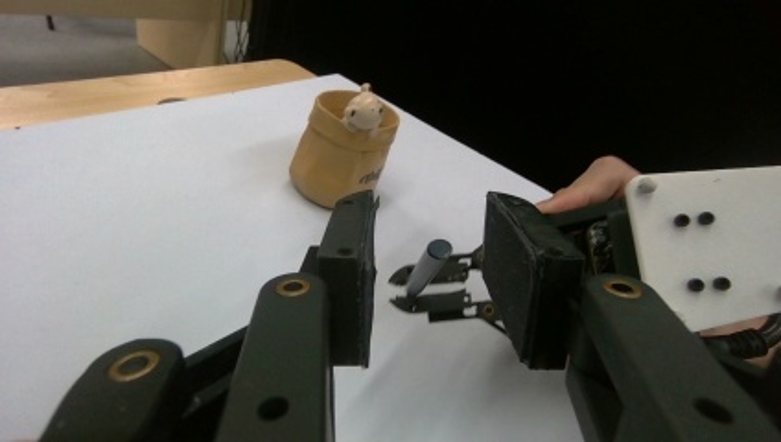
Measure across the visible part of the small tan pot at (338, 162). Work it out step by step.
Physical span ≈ 7.1 cm
Edges: (302, 134), (383, 166)
Apparent span = √((383 − 302)² + (166 − 134)²) = 87 px
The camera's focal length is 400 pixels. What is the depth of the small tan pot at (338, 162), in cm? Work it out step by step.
Distance from the camera = focal length × physical span ÷ apparent span = 400 × 7.1 ÷ 87 = 32.6 cm
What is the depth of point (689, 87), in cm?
76.7
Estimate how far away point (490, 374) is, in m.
0.263
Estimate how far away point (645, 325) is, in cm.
6.2
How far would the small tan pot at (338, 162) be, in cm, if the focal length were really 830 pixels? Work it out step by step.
Distance from the camera = focal length × physical span ÷ apparent span = 830 × 7.1 ÷ 87 = 67.7 cm
